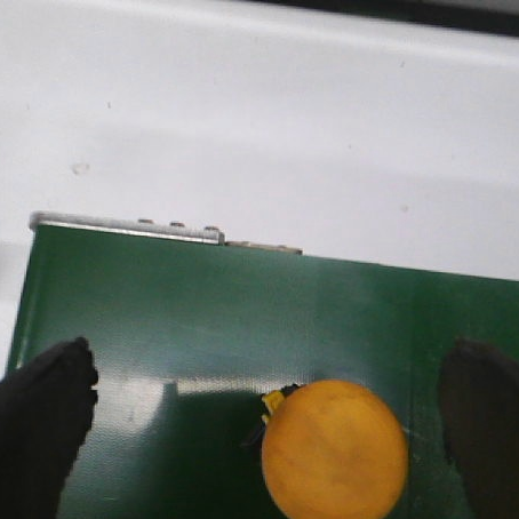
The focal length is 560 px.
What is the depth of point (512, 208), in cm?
31.6
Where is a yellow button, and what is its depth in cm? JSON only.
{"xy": [335, 448], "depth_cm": 14.1}
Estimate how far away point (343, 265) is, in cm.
23.1
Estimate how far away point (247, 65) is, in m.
0.331
